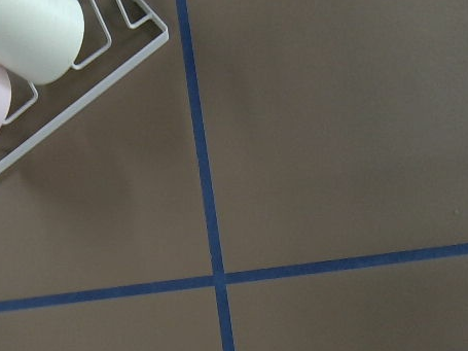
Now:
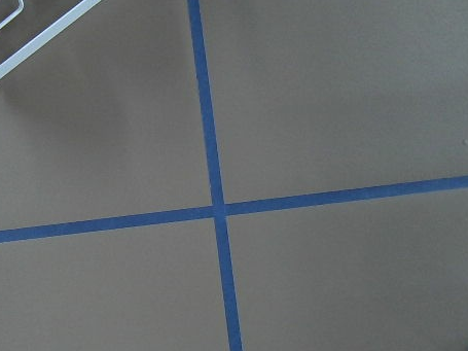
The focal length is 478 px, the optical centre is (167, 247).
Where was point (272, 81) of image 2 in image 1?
[267, 158]
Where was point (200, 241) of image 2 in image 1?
[201, 309]
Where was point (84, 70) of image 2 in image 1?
[93, 150]
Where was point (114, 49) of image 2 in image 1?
[121, 131]
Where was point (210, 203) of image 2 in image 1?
[211, 272]
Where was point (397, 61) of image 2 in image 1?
[385, 136]
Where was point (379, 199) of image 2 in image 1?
[372, 267]
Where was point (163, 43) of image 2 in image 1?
[165, 124]
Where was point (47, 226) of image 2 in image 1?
[59, 296]
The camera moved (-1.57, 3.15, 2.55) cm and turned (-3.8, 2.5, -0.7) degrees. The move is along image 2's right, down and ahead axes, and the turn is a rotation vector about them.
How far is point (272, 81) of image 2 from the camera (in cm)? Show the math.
Same point in image 1: (267, 158)
Lens distortion: small
With the camera's turn undone = (267, 158) rotated by (3.8, -2.5, 0.7) degrees = (248, 127)
Disparity in y = 127 - 81 = 46 px
Pixels from centre = 127 - 247 = -120 px
Depth = (focal length * move down - pixels from centre * move ahead) / disparity = (478 * 3.15 - (-120) * 2.55) / 46 = (1505.7 - (-306)) / 46 = 1811.7 / 46 = 39.4 cm
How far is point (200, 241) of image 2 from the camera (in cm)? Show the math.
Same point in image 1: (201, 309)
Lens distortion: small
With the camera's turn undone = (201, 309) rotated by (3.8, -2.5, 0.7) degrees = (179, 277)
Disparity in y = 277 - 241 = 36 px
Pixels from centre = 277 - 247 = 30 px
Depth = (focal length * move down - pixels from centre * move ahead) / disparity = (478 * 3.15 - 30 * 2.55) / 36 = (1505.7 - 76.5) / 36 = 1429.2 / 36 = 39.7 cm
